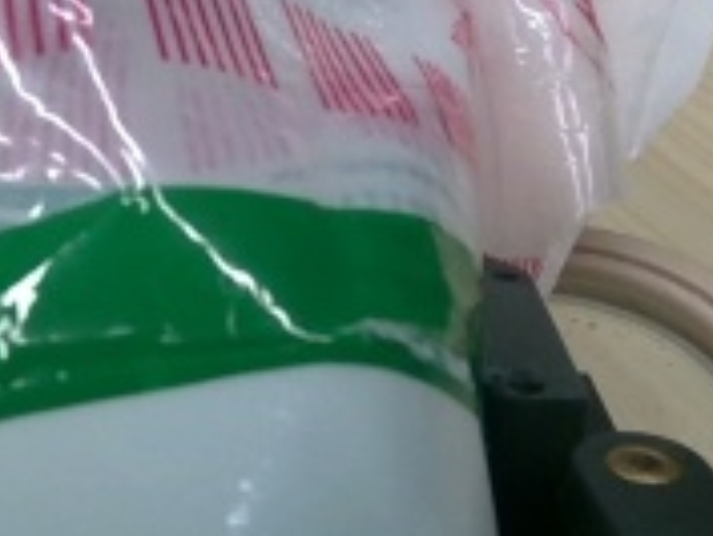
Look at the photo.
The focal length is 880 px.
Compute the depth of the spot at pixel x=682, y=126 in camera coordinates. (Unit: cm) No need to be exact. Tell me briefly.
Maybe 30 cm.
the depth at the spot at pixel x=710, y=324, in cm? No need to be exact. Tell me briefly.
Roughly 13 cm from the viewpoint.
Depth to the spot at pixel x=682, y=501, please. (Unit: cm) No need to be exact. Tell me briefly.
The camera is 7 cm from the spot at pixel x=682, y=501.
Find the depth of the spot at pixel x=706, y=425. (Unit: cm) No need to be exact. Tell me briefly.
Its depth is about 13 cm.
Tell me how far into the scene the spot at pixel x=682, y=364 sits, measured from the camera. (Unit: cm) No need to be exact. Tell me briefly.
The spot at pixel x=682, y=364 sits about 14 cm away.
